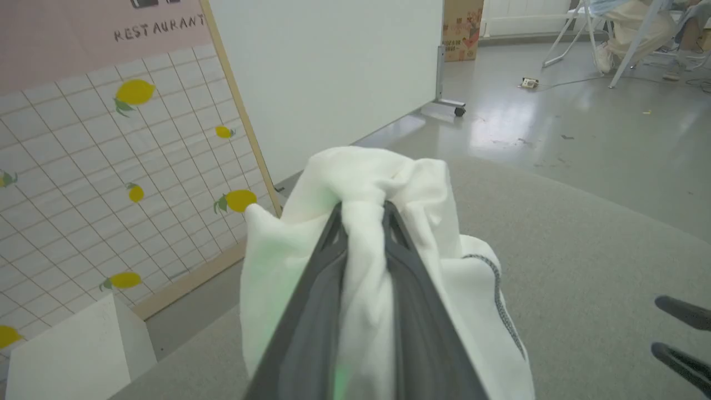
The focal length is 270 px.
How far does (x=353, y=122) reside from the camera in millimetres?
1216

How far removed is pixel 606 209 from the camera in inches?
16.52

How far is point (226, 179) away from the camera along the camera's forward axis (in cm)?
73.5

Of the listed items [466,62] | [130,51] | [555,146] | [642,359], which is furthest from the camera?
[466,62]

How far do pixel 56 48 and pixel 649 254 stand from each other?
38.21 inches

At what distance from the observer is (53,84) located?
444mm

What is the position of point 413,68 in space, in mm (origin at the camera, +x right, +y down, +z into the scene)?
(297, -607, 1345)

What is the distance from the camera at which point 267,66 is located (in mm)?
864

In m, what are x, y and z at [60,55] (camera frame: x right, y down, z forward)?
(-0.505, -0.231, 0.437)

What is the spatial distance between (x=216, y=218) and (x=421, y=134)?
1123 mm

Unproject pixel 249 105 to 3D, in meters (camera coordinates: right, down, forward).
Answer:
(-0.339, -0.274, 0.876)

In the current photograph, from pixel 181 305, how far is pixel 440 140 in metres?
1.309

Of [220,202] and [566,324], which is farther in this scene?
[220,202]

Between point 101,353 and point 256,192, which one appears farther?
point 256,192

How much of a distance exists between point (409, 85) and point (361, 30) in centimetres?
41.6

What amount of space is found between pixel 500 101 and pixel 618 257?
5.360ft

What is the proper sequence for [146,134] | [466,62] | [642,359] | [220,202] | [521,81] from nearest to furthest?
[642,359]
[146,134]
[220,202]
[521,81]
[466,62]

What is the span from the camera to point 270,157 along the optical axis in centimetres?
100.2

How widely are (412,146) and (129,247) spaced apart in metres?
1.202

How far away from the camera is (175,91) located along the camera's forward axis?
577 millimetres

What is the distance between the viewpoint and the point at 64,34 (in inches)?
16.92

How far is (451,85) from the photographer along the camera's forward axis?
2070 millimetres

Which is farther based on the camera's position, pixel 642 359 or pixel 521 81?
pixel 521 81
